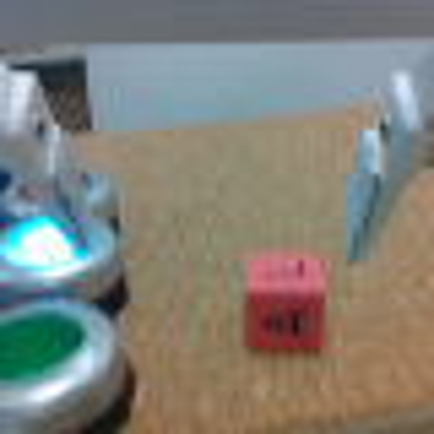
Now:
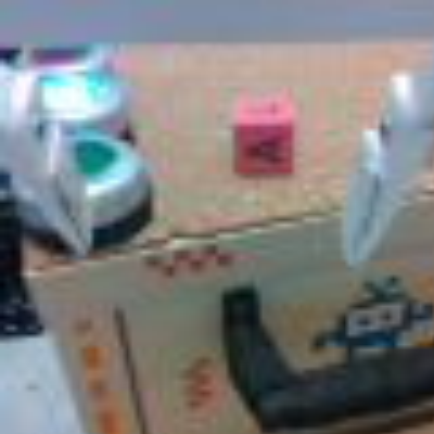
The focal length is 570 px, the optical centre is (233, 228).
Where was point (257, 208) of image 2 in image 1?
[270, 407]
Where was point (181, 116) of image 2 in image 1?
[191, 262]
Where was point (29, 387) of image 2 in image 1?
out of view
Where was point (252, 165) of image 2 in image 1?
[268, 341]
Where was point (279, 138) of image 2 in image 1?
[305, 310]
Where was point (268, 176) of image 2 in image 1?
[289, 355]
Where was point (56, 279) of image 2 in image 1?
out of view
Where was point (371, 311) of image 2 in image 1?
out of view
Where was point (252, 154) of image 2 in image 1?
[269, 327]
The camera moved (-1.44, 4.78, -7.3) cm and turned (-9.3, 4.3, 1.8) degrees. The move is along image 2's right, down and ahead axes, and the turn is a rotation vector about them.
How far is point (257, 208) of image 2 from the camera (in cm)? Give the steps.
Match in image 1: (270, 407)
Lens distortion: small
Corrected for the turn = (270, 407) rotated by (9.3, -4.3, -1.8) degrees = (230, 309)
Parallax in y = 309 - 208 = 101 px
Pixels from centre = 309 - 228 = 81 px
Depth = (focal length * move down - pixels from centre * move ahead) / parallax = (570 * 4.78 - 81 * (-7.3)) / 101 = (2724.6 - (-591.3)) / 101 = 3315.9 / 101 = 32.8 cm
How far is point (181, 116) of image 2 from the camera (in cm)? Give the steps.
Match in image 1: (191, 262)
Lens distortion: small
Corrected for the turn = (191, 262) rotated by (9.3, -4.3, -1.8) degrees = (147, 171)
Parallax in y = 171 - 116 = 55 px
Pixels from centre = 171 - 228 = -57 px
Depth = (focal length * move down - pixels from centre * move ahead) / parallax = (570 * 4.78 - (-57) * (-7.3)) / 55 = (2724.6 - 416.1) / 55 = 2308.5 / 55 = 42.0 cm
